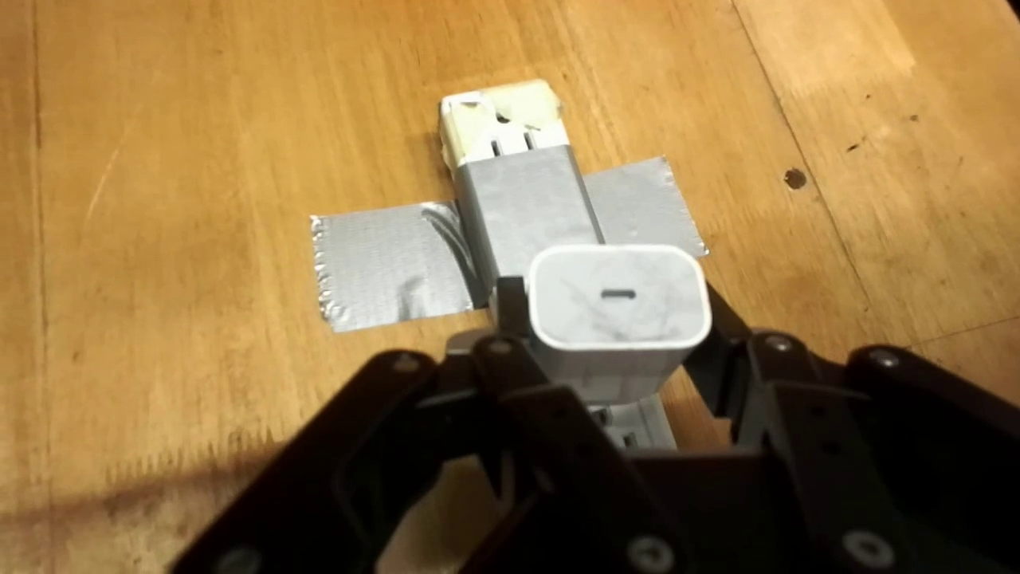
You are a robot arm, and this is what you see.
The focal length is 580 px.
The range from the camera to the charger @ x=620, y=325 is 5.5 in.
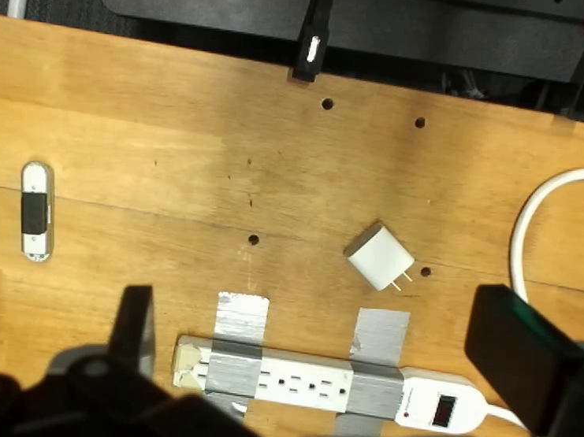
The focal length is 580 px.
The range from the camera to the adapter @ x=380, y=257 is 19.9 in.
